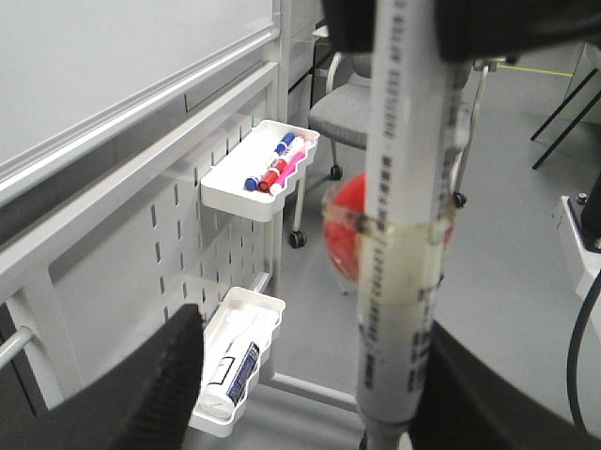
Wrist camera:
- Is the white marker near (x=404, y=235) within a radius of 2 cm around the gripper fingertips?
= Nope.
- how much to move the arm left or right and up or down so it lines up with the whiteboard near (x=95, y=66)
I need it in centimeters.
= left: 13.2, up: 5.1
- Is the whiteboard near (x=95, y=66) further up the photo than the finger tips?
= Yep.
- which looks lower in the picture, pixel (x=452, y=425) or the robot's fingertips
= Pixel (x=452, y=425).
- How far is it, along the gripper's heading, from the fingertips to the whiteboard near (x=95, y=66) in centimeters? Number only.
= 22.4
